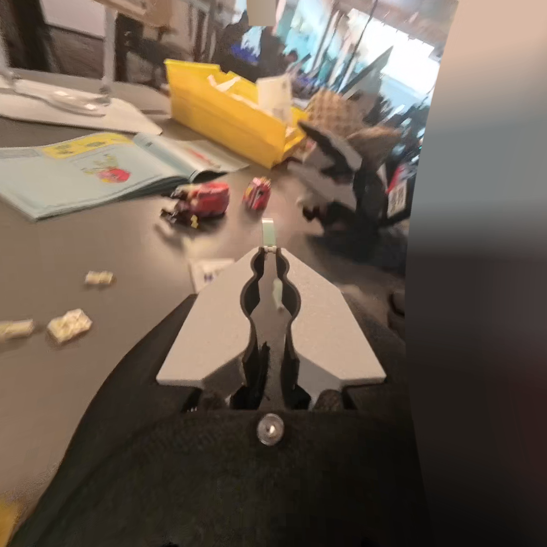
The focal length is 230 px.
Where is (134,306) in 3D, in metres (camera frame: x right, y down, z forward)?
(-0.112, 0.026, 0.184)

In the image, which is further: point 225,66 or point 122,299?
point 225,66

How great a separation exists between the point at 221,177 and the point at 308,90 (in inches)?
202.13

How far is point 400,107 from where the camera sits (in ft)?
14.391

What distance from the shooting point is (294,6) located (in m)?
4.257

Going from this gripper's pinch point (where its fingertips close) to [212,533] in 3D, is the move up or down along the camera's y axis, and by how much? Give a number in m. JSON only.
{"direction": "down", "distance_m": 0.058}

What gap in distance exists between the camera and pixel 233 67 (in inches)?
116.66

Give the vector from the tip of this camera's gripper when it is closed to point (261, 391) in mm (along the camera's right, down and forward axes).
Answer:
(-9, 105, 22)

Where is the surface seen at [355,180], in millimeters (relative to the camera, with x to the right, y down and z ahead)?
(109, -123, 304)

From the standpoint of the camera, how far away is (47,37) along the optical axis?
189.1 cm

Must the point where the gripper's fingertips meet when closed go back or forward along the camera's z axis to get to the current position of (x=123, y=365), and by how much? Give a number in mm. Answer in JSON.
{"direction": "back", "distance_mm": 84}

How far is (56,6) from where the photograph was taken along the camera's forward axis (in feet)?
10.246

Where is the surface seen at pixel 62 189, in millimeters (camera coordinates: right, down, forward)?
(-224, -89, 244)

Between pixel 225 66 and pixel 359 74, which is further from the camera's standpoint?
pixel 225 66

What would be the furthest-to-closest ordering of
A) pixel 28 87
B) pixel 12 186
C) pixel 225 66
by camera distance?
1. pixel 225 66
2. pixel 28 87
3. pixel 12 186

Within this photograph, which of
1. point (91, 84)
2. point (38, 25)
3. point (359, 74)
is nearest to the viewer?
point (91, 84)

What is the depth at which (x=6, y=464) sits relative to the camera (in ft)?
0.354

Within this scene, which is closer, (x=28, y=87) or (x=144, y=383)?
(x=144, y=383)

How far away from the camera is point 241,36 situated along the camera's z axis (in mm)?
2758

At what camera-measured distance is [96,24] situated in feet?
11.750

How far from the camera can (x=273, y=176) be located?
516 mm

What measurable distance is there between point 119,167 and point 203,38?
351.6cm

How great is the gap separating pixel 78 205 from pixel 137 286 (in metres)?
0.120

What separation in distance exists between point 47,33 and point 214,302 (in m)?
3.220

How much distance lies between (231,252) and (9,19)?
10.288 ft

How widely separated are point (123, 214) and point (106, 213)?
0.015 m

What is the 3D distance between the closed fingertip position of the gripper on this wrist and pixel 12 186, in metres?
0.271
